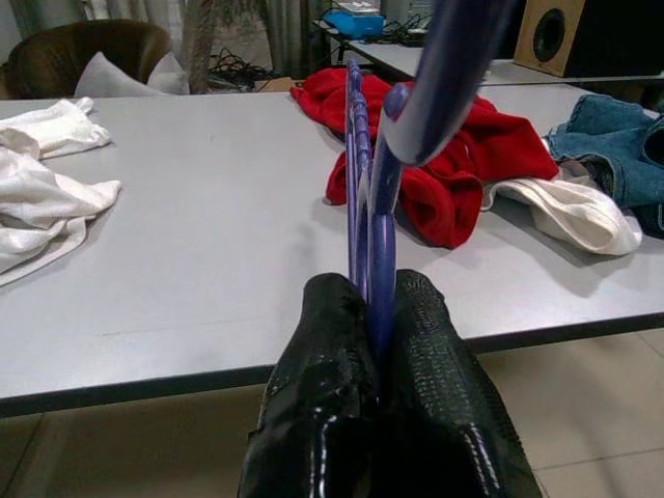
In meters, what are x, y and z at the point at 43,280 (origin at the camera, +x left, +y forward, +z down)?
(0.211, 0.312, 0.024)

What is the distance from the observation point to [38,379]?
237 mm

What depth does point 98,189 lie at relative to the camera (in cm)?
42.2

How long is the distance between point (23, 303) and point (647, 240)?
49.9 cm

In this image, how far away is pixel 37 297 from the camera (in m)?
0.296

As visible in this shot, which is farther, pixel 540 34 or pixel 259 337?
pixel 540 34

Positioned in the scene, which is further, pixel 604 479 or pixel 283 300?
pixel 604 479

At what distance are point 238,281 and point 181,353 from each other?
76 mm

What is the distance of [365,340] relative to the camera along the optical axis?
69 mm

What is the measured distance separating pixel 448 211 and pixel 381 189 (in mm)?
274

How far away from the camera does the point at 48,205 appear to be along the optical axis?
0.343 meters

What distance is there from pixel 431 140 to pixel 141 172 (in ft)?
1.644

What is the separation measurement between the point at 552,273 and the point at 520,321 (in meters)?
0.072

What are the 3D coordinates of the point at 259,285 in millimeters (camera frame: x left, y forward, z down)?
(52, 311, 28)

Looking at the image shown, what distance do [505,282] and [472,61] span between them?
0.301 m

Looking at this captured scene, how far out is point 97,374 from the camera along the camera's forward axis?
240 millimetres

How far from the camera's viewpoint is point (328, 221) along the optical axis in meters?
0.396

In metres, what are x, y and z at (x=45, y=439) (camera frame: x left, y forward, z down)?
(0.646, 0.966, 0.435)

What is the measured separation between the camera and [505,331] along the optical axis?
0.274m

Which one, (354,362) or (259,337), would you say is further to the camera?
(259,337)

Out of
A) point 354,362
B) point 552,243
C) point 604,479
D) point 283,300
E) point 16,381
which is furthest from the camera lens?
point 604,479

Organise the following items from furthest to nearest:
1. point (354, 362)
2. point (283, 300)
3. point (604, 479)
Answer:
point (604, 479)
point (283, 300)
point (354, 362)

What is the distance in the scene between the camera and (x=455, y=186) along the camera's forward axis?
1.168 ft
